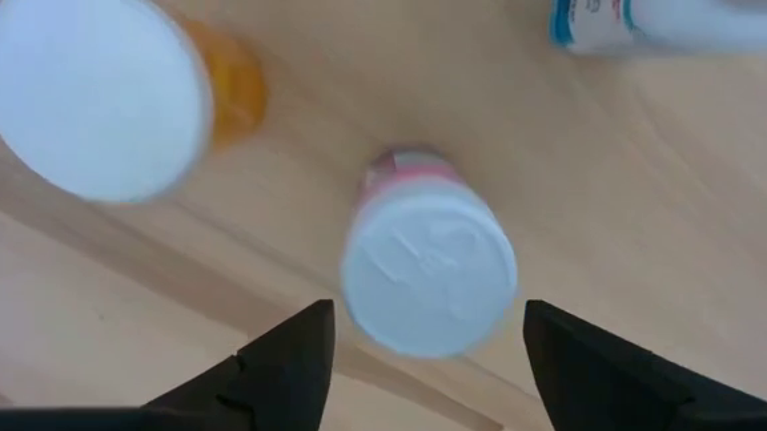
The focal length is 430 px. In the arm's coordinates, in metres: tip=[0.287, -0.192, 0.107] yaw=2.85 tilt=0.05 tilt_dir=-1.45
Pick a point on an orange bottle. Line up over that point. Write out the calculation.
Orange bottle: at (117, 92)
Spot straight below the gripper: (434, 315)
Error right in the image ≈ -0.066 m
Error up in the image ≈ 0.054 m
Image right, in the arm's axes = (cos(yaw), sin(yaw)) = (cos(2.85), sin(2.85)) = (-0.958, 0.287)
Image up, in the arm's axes = (-sin(yaw), cos(yaw)) = (-0.287, -0.958)
Move = error right × image right + error up × image up = -0.066 × (-0.958, 0.287) + 0.054 × (-0.287, -0.958) = (0.048, -0.071) m
Target = tip + move = (0.287, -0.192) + (0.048, -0.071) = (0.335, -0.263) m
Distance to move = √(0.048² + (-0.071)²) = 0.086 m
Lined up already (within 0.02 m)? 0.086 ≥ 0.02, so no
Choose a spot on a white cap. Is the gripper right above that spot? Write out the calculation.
White cap: at (428, 287)
Spot straight below the gripper: (434, 315)
Error right in the image ≈ -0.002 m
Error up in the image ≈ 0.013 m
Image right, in the arm's axes = (cos(yaw), sin(yaw)) = (cos(2.85), sin(2.85)) = (-0.958, 0.287)
Image up, in the arm's axes = (-sin(yaw), cos(yaw)) = (-0.287, -0.958)
Move = error right × image right + error up × image up = -0.002 × (-0.958, 0.287) + 0.013 × (-0.287, -0.958) = (-0.002, -0.013) m
Target = tip + move = (0.287, -0.192) + (-0.002, -0.013) = (0.285, -0.205) m
Distance to move = √((-0.002)² + (-0.013)²) = 0.013 m
Lined up (within 0.02 m)? 0.013 < 0.02, so yes
